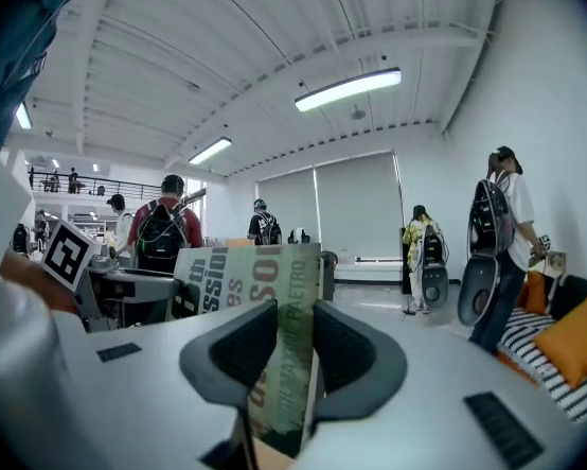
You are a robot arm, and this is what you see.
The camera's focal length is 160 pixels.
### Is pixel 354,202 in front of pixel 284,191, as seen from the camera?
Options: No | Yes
Yes

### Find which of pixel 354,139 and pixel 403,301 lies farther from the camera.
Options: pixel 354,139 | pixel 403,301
pixel 354,139

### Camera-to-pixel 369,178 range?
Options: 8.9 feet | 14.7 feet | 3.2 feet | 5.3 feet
8.9 feet

